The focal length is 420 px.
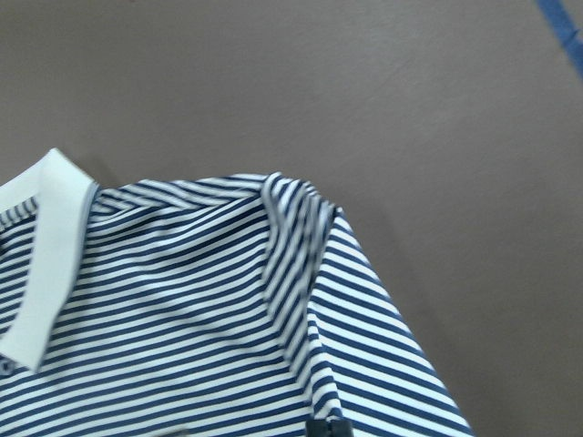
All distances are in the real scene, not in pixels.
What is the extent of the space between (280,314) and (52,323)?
14.0 cm

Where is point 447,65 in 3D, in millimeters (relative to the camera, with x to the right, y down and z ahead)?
(82, -80, 222)

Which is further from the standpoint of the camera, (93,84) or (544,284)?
(93,84)

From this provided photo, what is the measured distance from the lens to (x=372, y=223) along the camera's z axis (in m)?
0.220

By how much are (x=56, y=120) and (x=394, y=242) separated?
9.29 inches

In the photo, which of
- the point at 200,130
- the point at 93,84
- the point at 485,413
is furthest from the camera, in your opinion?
the point at 93,84

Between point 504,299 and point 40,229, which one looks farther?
point 40,229

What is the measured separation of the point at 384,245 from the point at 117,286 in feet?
0.504

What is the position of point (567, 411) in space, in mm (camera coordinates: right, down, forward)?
(122, 86, 185)

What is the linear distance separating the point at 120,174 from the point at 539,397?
256 millimetres

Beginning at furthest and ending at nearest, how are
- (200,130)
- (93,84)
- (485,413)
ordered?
(93,84) → (200,130) → (485,413)

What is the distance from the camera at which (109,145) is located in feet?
0.887

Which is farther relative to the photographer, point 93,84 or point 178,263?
point 93,84

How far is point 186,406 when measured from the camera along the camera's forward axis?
0.223 m

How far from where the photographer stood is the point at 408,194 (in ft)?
0.712

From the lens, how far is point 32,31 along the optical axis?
0.302 meters

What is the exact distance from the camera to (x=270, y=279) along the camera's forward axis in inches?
8.57

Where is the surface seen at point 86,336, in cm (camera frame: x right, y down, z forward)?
(-12.1, 7.0, 24.8)

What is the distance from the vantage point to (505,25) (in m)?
0.218

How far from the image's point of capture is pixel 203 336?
0.745 feet

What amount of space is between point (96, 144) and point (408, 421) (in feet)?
0.790

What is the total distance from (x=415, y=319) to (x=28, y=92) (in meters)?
0.295

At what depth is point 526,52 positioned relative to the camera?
0.213 metres
